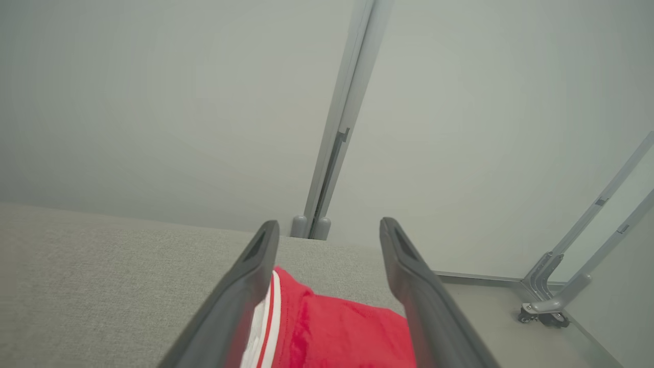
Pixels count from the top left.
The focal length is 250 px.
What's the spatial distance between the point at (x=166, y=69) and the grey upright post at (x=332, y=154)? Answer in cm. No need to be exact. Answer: 39
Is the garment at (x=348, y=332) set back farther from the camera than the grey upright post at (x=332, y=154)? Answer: no
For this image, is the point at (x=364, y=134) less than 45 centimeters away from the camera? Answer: no
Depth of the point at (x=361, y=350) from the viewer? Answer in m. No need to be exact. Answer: 0.22
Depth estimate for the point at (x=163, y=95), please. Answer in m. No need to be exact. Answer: 0.50
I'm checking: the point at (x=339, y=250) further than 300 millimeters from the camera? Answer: yes
